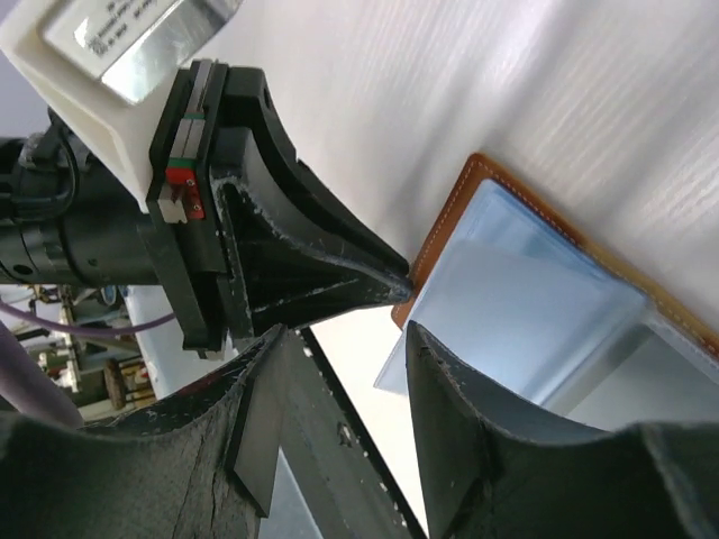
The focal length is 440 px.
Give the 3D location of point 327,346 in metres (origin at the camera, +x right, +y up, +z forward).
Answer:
(-0.022, -0.051, 0.309)

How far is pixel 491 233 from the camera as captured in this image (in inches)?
6.86

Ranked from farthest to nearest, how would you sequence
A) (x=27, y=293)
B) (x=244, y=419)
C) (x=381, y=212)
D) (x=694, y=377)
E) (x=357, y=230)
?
1. (x=27, y=293)
2. (x=381, y=212)
3. (x=357, y=230)
4. (x=694, y=377)
5. (x=244, y=419)

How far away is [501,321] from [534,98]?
0.086m

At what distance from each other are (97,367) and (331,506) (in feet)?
11.246

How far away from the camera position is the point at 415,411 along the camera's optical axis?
125 millimetres

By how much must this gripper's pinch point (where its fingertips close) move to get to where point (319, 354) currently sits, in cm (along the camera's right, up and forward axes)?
(-2.5, -3.9, 17.1)

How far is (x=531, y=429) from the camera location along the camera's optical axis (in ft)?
0.218

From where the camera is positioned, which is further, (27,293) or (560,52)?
(27,293)

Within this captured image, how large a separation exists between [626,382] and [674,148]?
0.245 ft

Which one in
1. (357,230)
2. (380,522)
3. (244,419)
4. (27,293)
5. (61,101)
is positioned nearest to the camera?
(244,419)

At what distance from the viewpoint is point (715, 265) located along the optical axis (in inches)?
4.92

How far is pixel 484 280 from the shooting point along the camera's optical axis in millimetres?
181

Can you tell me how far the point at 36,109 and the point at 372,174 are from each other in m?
0.557

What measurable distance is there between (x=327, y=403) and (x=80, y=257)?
20.5 centimetres

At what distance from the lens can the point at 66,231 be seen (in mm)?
151

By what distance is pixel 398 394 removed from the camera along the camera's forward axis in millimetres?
254

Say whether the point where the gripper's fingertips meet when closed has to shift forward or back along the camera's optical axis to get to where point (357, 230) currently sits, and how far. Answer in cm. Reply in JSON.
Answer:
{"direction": "forward", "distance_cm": 4.9}

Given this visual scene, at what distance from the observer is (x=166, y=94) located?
0.140m

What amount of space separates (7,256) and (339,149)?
0.168 metres

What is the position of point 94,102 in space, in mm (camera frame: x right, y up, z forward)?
(-66, 42, 108)

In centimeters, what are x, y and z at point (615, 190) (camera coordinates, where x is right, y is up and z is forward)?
(8.4, 2.7, 14.3)

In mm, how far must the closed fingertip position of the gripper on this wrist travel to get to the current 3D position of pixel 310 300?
53

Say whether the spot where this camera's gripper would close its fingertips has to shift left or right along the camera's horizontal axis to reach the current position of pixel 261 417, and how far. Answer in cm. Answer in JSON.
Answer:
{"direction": "left", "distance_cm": 1.8}

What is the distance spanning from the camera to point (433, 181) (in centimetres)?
20.5

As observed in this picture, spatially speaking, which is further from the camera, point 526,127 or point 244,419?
point 526,127

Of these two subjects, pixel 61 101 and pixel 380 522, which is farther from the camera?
pixel 380 522
